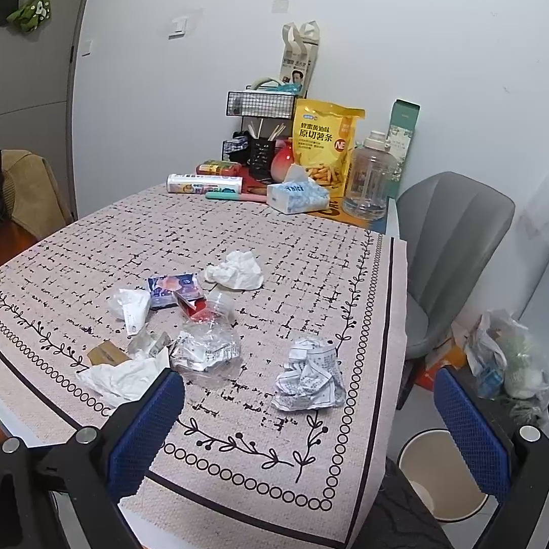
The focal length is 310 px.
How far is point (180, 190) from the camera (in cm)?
74.6
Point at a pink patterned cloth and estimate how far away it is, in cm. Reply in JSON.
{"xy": [267, 489], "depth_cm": 21.4}
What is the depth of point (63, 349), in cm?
27.9
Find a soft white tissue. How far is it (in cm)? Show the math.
Pixel: (238, 272)
Opposite edges: (203, 269), (261, 269)
Span in pixels = 261 - 203 = 58 px
Physical span ~ 8.5 cm
Distance = focal length * physical span / span in pixels = 310 * 8.5 / 58 = 45.4 cm
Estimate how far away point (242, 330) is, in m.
0.374
